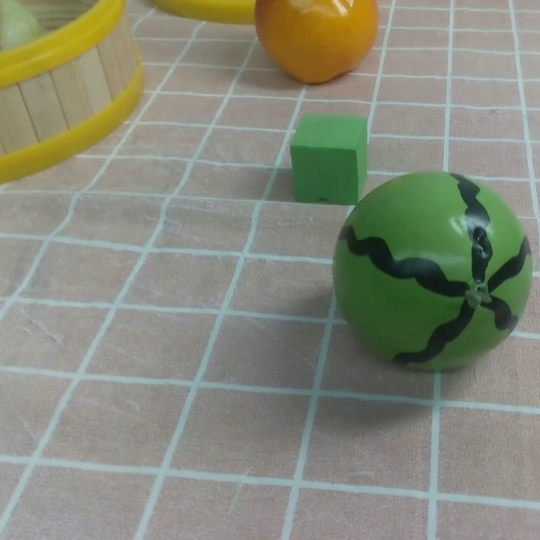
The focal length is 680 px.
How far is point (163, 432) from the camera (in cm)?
26.3
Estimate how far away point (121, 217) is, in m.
0.363
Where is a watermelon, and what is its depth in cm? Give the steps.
Location: (431, 256)
Edges: (333, 271), (532, 271)
Size in pixels = 532 − 333 = 199 px
Actual size ≈ 7.3 cm
Depth = focal length × actual size ÷ size in pixels = 680 × 7.3 ÷ 199 = 24.9 cm
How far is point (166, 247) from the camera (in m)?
0.344
